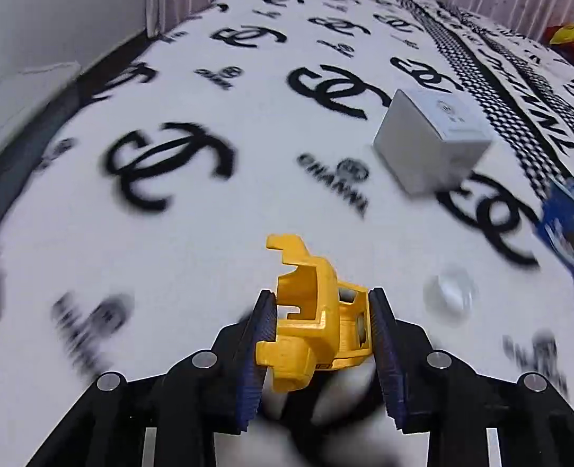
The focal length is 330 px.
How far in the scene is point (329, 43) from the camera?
430 mm

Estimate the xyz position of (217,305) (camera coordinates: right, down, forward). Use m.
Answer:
(-0.037, 0.038, 0.167)

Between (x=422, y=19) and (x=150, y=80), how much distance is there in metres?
0.760

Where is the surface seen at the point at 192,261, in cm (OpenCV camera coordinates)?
(-5.5, 1.6, 18.3)

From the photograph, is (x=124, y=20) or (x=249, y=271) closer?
(x=249, y=271)

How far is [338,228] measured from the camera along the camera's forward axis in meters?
0.208

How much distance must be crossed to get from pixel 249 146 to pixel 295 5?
0.534m

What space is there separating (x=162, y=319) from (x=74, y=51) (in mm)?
1730

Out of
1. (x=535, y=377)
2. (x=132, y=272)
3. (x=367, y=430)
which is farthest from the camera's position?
(x=132, y=272)

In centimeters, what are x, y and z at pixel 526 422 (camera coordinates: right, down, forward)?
(5.2, 4.4, 5.0)

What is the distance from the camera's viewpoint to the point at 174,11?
172.4 centimetres

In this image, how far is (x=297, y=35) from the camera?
43.7cm

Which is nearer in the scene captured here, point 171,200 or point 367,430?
point 367,430

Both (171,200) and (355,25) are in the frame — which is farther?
(355,25)

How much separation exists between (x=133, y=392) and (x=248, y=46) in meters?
0.433

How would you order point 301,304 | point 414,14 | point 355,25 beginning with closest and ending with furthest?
point 301,304
point 355,25
point 414,14

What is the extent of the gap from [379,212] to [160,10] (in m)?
2.264

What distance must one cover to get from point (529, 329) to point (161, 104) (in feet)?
1.201

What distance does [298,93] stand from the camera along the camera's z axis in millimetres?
314

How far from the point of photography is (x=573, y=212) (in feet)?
0.642

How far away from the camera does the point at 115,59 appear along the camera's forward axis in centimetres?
153.1

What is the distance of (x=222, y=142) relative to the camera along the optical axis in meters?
0.252

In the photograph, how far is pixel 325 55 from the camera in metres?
0.392
